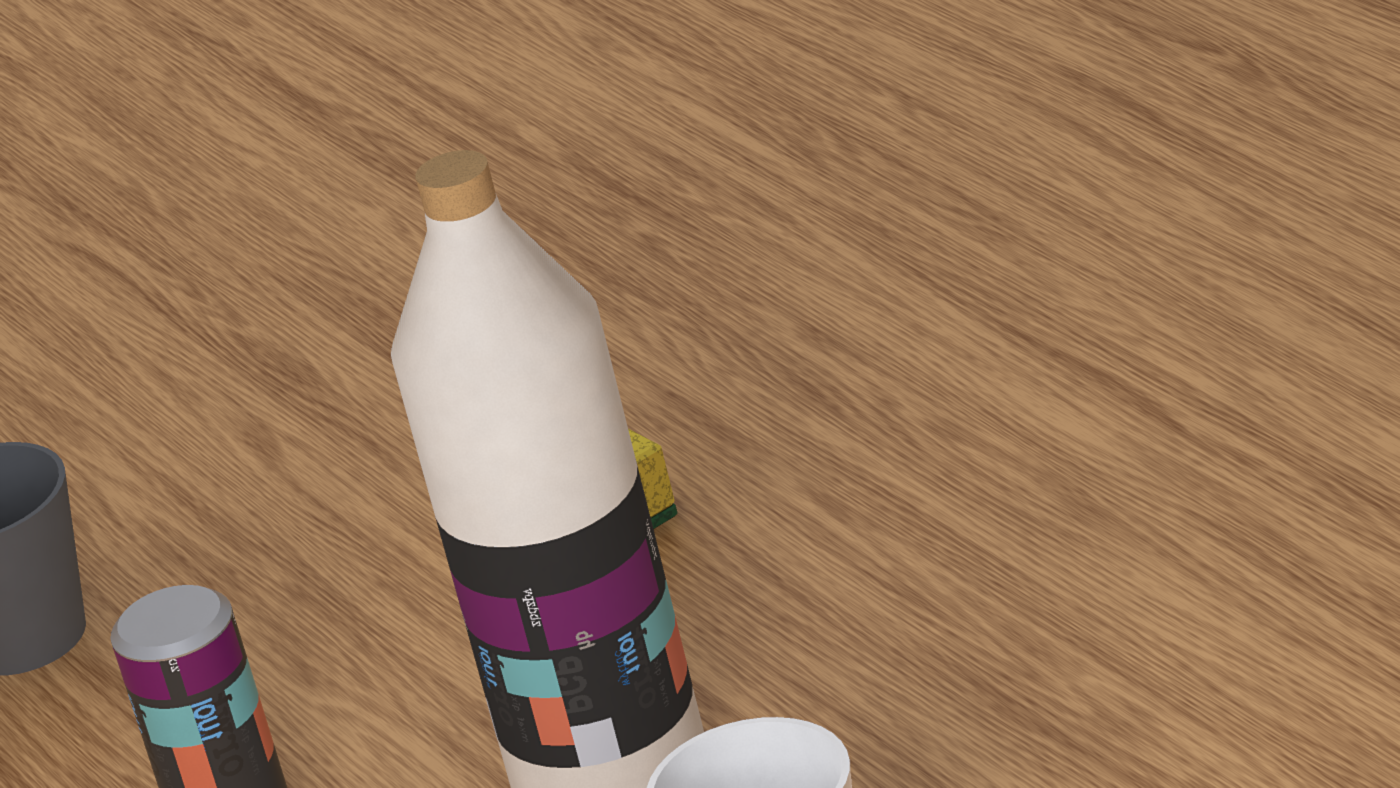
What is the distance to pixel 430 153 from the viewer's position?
2625 mm

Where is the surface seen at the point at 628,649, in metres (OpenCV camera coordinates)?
(-0.030, 0.108, 2.008)

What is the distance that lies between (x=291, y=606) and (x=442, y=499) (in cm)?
29.9

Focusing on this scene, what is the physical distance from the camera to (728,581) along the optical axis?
86.67 inches

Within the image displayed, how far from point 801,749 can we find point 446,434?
0.642 ft

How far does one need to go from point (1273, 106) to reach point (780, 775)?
26.97 inches

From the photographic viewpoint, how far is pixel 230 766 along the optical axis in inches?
80.02

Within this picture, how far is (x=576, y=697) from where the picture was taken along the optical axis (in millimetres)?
2010

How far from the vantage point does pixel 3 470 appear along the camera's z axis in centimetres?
228.0

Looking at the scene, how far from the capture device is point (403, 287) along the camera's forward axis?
250.2 cm

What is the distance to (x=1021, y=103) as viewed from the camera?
2.535 m

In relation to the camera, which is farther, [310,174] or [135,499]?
[310,174]

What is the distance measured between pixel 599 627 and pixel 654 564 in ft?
0.129

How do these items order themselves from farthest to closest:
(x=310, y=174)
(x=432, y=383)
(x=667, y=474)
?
(x=310, y=174) → (x=667, y=474) → (x=432, y=383)

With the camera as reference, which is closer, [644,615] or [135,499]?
[644,615]

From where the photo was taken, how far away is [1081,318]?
91.96 inches

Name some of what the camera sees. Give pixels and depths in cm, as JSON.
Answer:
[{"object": "bottle", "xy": [538, 497], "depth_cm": 195.9}]

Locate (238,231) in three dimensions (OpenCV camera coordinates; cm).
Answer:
(-25.1, -8.9, 259.3)
